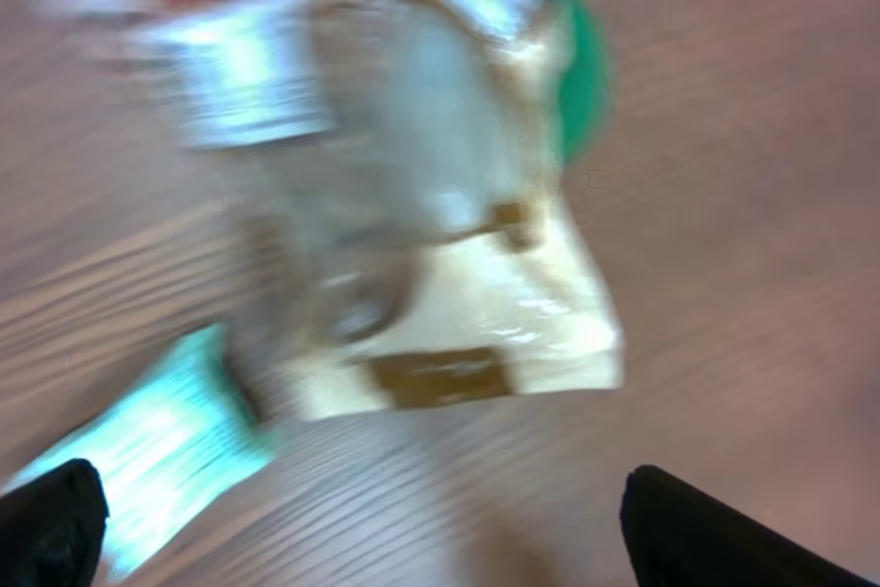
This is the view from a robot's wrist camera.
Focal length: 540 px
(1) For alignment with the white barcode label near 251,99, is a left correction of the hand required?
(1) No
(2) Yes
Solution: (2)
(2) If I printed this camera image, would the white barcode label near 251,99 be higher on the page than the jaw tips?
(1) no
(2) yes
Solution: (2)
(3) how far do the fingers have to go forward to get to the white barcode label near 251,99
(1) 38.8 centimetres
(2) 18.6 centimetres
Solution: (2)
